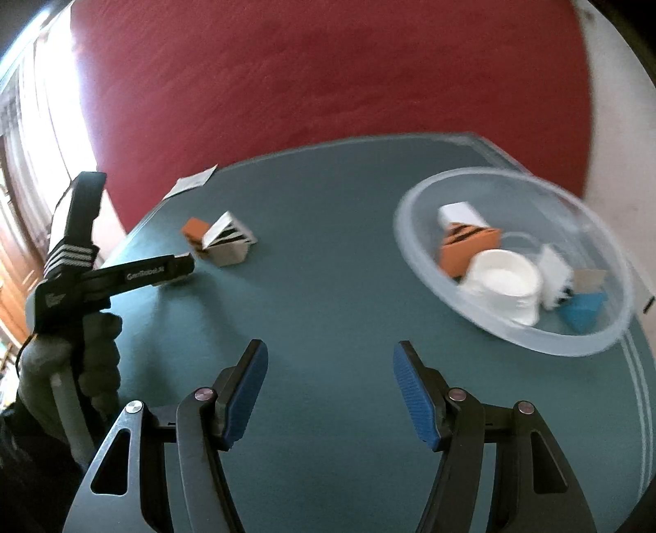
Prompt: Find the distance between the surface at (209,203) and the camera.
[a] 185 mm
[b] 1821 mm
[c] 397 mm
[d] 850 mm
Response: c

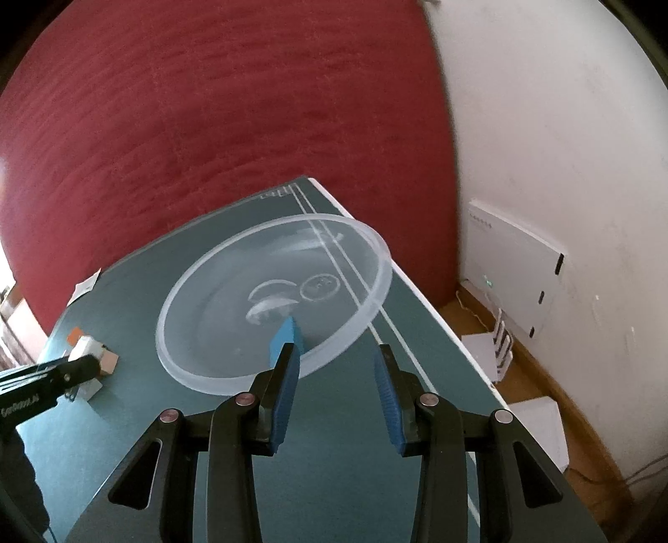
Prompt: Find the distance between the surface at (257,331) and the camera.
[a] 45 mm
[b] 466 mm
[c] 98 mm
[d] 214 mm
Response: d

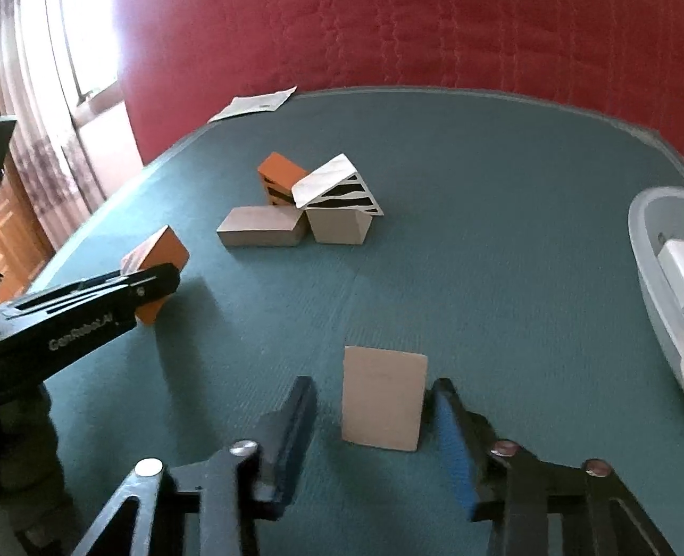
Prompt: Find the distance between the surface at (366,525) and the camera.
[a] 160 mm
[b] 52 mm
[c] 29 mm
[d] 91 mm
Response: d

